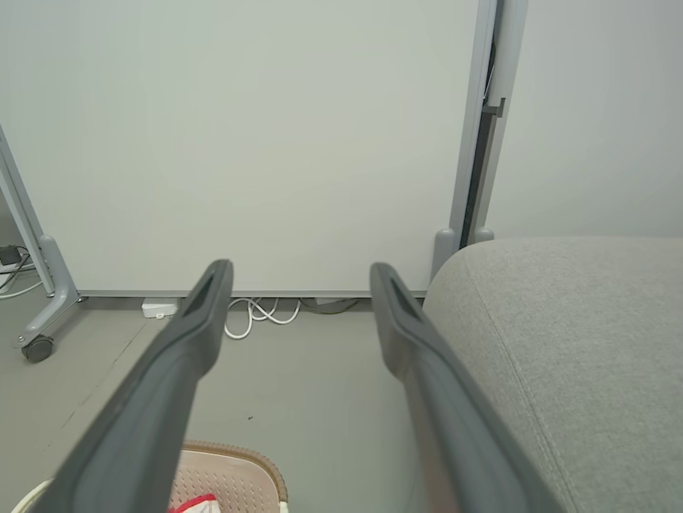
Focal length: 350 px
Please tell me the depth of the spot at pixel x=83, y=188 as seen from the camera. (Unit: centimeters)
72.7 centimeters

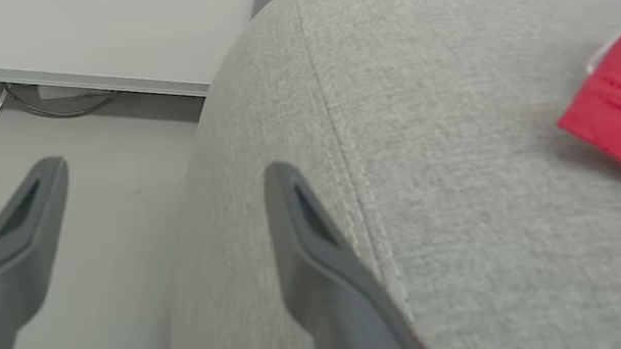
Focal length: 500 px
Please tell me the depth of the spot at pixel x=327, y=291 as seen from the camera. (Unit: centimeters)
7.9 centimeters

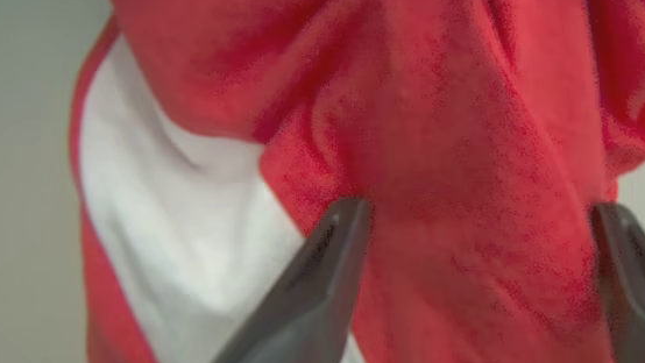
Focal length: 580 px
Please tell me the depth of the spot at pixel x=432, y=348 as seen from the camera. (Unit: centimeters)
10.9 centimeters

